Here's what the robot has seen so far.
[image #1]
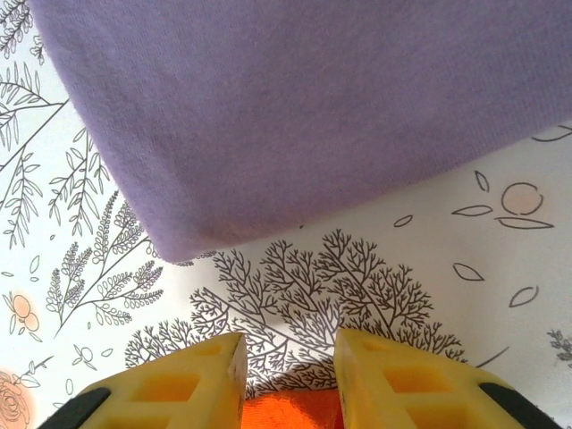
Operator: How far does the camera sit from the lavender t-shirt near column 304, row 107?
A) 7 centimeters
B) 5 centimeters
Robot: A) 7 centimeters
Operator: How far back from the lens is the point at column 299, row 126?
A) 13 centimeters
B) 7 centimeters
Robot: B) 7 centimeters
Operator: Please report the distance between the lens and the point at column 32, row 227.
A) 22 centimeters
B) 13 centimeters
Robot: B) 13 centimeters
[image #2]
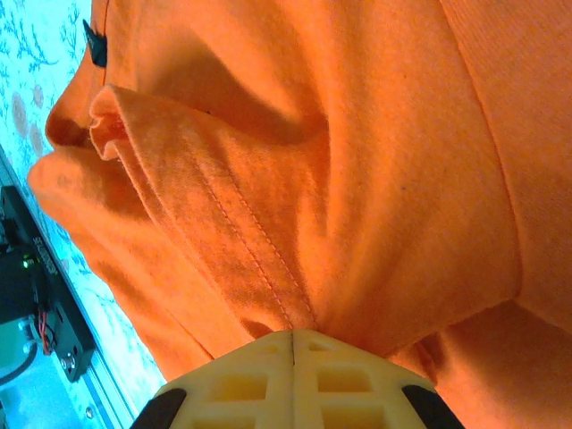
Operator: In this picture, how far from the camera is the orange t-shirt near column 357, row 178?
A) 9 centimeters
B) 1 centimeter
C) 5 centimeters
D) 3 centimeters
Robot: A) 9 centimeters
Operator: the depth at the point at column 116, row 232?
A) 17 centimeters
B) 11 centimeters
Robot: A) 17 centimeters
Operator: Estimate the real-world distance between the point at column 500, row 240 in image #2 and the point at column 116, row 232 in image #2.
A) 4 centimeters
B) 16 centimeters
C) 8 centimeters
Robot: B) 16 centimeters
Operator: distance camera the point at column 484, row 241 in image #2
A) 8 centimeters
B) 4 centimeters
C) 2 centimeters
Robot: A) 8 centimeters
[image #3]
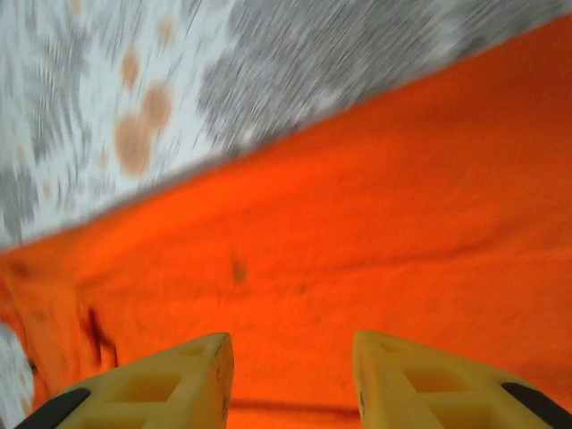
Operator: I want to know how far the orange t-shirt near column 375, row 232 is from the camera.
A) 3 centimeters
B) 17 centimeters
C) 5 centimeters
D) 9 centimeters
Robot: B) 17 centimeters
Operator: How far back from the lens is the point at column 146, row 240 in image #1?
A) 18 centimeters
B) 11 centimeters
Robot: B) 11 centimeters
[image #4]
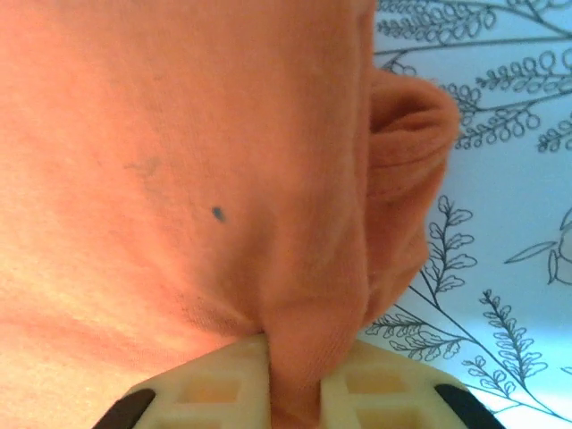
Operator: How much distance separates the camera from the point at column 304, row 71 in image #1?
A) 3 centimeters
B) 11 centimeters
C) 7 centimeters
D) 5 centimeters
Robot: C) 7 centimeters
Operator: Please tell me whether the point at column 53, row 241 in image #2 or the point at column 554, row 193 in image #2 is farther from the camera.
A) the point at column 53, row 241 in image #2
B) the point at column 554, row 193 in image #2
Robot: A) the point at column 53, row 241 in image #2
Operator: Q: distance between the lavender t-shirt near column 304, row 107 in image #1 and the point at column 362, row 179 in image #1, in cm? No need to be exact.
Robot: 2 centimeters.
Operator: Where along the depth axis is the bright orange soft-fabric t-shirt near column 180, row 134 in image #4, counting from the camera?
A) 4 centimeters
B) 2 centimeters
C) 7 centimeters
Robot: C) 7 centimeters
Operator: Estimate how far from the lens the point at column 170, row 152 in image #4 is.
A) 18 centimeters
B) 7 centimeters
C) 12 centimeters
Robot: B) 7 centimeters
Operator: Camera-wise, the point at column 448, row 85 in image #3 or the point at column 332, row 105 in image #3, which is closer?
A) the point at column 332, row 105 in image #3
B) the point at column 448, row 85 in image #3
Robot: B) the point at column 448, row 85 in image #3
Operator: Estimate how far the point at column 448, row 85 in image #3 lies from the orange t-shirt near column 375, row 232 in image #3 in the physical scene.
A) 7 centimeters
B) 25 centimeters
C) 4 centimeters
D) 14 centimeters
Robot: A) 7 centimeters
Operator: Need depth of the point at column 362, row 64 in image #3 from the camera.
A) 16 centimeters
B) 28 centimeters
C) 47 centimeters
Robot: A) 16 centimeters
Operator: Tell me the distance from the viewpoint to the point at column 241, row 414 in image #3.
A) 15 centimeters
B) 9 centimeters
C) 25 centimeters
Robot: C) 25 centimeters
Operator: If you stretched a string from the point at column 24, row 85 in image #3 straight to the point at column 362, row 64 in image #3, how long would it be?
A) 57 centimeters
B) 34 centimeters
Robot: B) 34 centimeters
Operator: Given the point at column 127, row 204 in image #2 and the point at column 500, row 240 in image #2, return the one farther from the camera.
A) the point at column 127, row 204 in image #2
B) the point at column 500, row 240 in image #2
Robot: A) the point at column 127, row 204 in image #2
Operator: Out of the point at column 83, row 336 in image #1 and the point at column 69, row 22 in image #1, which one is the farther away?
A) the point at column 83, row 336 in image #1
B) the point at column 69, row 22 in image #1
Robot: A) the point at column 83, row 336 in image #1
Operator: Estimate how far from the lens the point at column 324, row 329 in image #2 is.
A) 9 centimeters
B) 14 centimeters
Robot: A) 9 centimeters
